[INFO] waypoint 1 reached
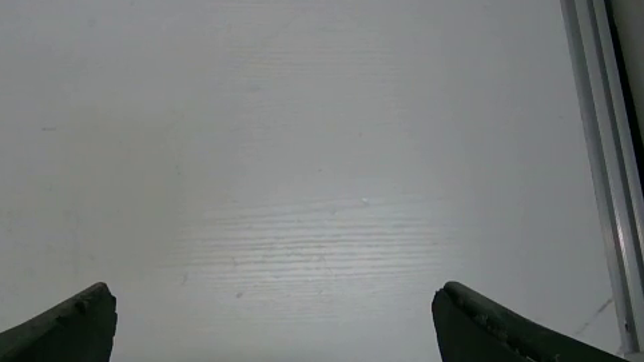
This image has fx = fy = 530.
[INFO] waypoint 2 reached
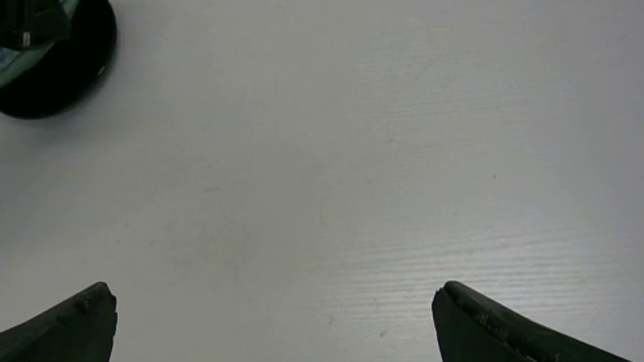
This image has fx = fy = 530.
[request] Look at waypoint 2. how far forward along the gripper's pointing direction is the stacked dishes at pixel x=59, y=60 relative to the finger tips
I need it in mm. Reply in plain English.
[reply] It's 358 millimeters.
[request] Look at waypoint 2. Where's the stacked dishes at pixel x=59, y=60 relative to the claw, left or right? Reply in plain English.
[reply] It's left for the stacked dishes at pixel x=59, y=60.
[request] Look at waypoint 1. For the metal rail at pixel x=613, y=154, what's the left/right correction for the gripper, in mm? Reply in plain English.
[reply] Around 268 millimeters to the right.
